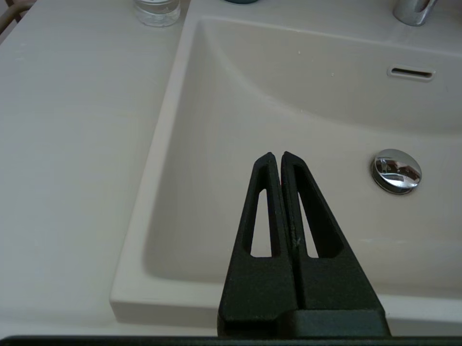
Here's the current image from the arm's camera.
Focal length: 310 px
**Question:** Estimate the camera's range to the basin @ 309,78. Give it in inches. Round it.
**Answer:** 17 inches

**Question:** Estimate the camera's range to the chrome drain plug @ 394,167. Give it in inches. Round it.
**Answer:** 17 inches

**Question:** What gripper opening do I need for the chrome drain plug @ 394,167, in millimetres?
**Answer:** 69 millimetres

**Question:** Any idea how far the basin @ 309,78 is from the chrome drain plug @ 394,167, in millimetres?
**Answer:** 176 millimetres

